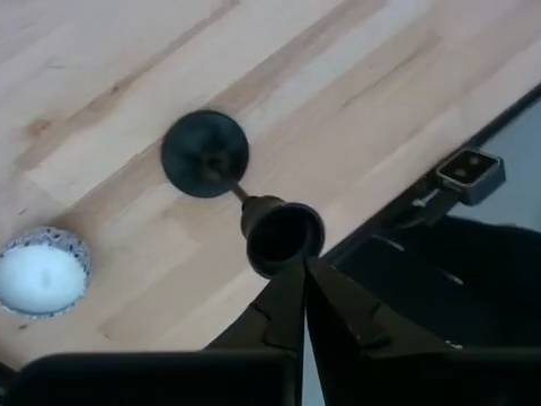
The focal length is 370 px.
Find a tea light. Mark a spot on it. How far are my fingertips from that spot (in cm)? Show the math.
Where the fingertips would meet: at (300, 270), depth ≈ 11.0 cm
Tea light: at (40, 272), depth ≈ 24.5 cm
Ahead = object depth - fingertip depth = 24.5 - 11.0 = 13.5 cm
Right of the fingertips ≈ -16.3 cm
Down from the fingertips ≈ 2.5 cm
Distance = √(ahead² + right² + down²) = √(13.5² + (-16.3)² + 2.5²) = 21.3 cm
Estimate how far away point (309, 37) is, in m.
0.284
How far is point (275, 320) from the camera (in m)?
0.067
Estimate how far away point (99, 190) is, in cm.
27.3
